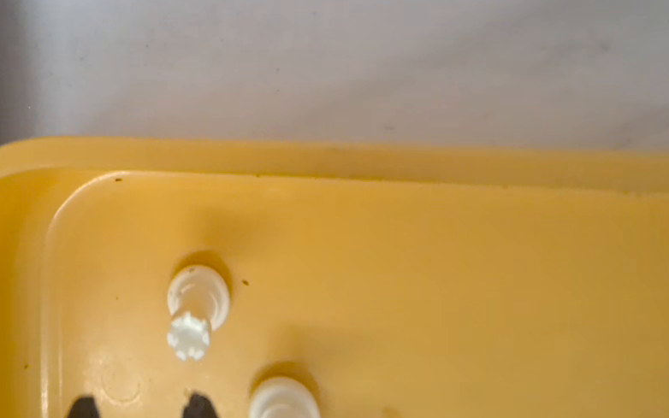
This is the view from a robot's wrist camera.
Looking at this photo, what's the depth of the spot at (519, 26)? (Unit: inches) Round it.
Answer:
7
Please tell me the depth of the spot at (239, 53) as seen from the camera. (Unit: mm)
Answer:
161
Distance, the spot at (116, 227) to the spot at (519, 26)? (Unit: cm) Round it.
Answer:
12
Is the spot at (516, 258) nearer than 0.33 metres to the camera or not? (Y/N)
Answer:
Y
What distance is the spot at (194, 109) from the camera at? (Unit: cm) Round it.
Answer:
16
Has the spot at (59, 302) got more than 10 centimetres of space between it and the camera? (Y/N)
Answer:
Y
